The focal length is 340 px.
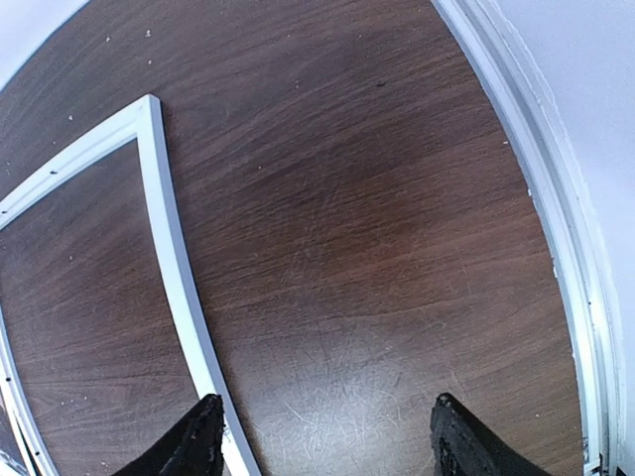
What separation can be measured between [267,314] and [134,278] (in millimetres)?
111

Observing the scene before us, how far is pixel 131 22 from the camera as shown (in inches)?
9.52

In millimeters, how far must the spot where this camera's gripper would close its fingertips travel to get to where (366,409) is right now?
118

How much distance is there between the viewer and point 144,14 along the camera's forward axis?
0.784 ft

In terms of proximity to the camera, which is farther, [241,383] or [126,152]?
[126,152]

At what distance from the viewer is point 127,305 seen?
0.750 ft

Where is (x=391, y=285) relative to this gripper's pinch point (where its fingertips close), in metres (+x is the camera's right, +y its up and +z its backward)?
(0.039, 0.026, -0.101)

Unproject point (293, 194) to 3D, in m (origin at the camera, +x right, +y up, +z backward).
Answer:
(-0.018, 0.025, -0.206)

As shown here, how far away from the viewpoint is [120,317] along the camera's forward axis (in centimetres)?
23.0

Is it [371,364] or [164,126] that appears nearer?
[371,364]

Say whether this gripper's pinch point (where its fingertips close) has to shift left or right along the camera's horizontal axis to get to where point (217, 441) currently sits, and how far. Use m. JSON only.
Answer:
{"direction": "left", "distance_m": 0.033}

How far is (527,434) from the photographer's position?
17.2 centimetres

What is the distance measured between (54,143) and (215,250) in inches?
8.95

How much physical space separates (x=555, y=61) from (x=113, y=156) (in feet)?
1.127

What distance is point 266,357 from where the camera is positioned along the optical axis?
0.206 meters

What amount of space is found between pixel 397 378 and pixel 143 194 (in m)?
0.219

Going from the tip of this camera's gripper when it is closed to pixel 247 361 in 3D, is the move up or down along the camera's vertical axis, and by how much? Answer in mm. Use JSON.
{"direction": "down", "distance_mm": 28}

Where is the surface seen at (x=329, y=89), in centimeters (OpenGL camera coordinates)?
(0.5, 9.4, -20.4)

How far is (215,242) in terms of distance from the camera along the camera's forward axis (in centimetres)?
21.5

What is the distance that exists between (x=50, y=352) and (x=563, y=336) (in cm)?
44.2

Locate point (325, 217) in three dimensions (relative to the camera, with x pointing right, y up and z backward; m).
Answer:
(0.002, 0.011, -0.202)

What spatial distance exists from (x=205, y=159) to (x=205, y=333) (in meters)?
0.119

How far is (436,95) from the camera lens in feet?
0.627

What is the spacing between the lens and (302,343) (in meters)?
0.202
